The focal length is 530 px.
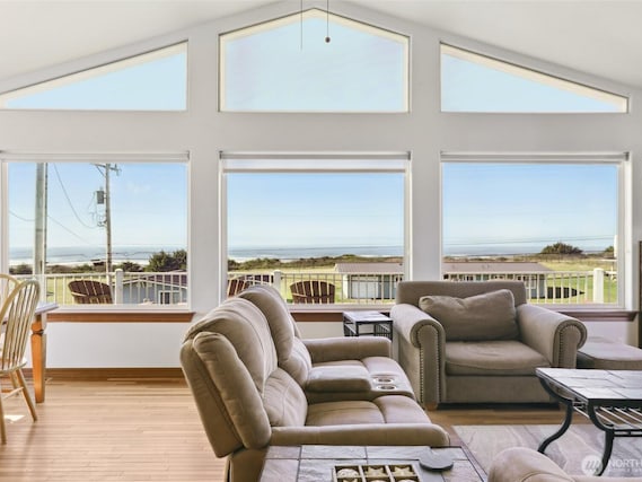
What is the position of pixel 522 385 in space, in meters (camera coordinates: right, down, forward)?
(1.42, 1.02, 3.71)

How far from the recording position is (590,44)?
14.0 ft

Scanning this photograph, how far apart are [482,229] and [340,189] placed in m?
1.39

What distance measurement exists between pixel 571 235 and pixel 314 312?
8.28 ft

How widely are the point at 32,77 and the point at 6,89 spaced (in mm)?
258

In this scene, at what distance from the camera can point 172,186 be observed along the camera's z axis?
16.2ft

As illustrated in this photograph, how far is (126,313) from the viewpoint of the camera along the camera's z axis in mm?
4775

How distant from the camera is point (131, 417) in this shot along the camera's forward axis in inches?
145

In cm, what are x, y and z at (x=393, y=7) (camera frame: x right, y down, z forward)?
(63, -205, 463)

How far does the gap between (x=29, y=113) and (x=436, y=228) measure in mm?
3802

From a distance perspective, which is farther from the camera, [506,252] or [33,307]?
[506,252]

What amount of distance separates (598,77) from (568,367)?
2.75 m

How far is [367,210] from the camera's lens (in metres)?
5.00

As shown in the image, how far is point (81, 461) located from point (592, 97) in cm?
501

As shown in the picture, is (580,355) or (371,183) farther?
(371,183)

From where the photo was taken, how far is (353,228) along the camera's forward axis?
500 cm

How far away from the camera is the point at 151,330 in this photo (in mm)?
4778

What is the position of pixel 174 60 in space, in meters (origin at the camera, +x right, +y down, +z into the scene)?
(-1.35, -1.66, 4.86)

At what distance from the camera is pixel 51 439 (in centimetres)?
326

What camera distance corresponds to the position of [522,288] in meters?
4.54

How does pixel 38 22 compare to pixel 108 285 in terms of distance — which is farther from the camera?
pixel 108 285
